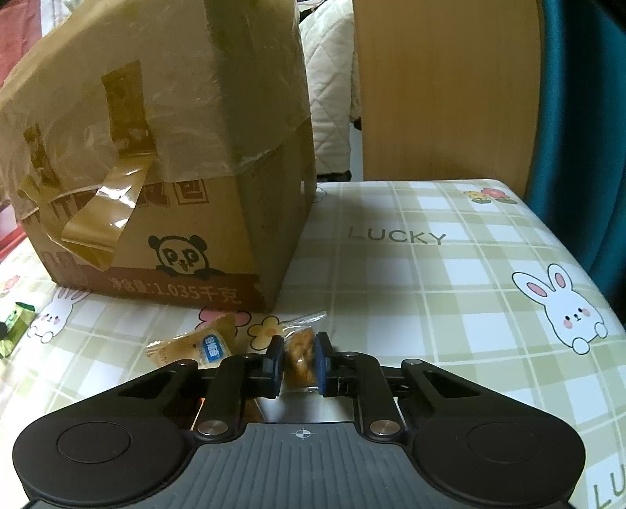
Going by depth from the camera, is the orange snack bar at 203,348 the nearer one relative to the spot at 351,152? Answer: yes
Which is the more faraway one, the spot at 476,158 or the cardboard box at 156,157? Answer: spot at 476,158
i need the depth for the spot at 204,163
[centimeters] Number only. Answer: 13.1
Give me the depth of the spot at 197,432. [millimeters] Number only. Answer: 55
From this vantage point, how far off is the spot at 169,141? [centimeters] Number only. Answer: 12.5
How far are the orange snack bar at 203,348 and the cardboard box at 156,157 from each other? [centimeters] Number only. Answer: 10.0
